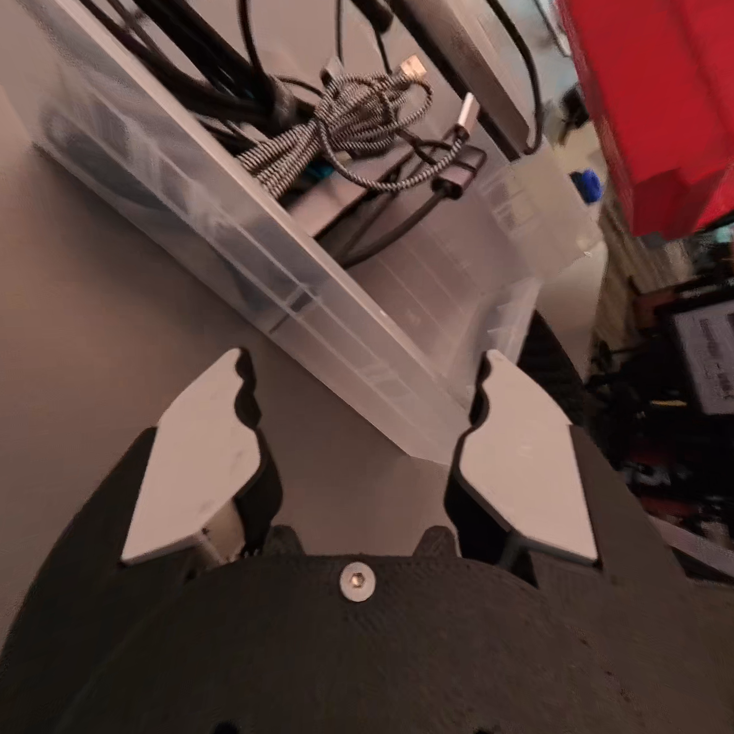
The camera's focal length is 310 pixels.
- How far is the gold-tipped plug at [413, 67] from me, looking through this camera? Use a full sentence.
- The gold-tipped plug at [413, 67] lies at roughly 167 mm from the camera.
- Of the surface at [257, 272] and the white plug at [466, 113], which sits deeper in the scene? Use a full sentence.
- Of the surface at [257, 272] and the white plug at [466, 113], the one with the larger depth is the white plug at [466, 113].
- in the picture how much farther away the surface at [658, 131] is than the small dark grey adaptor at [460, 171]
Use a full sentence.
- The front-to-back separation from the small dark grey adaptor at [460, 171] back to the surface at [658, 131] is 78 mm.
- At what distance from the camera does the surface at [36, 160] appear? Use a full sentence.
- As far as I can tell, the surface at [36, 160] is 139 mm from the camera.
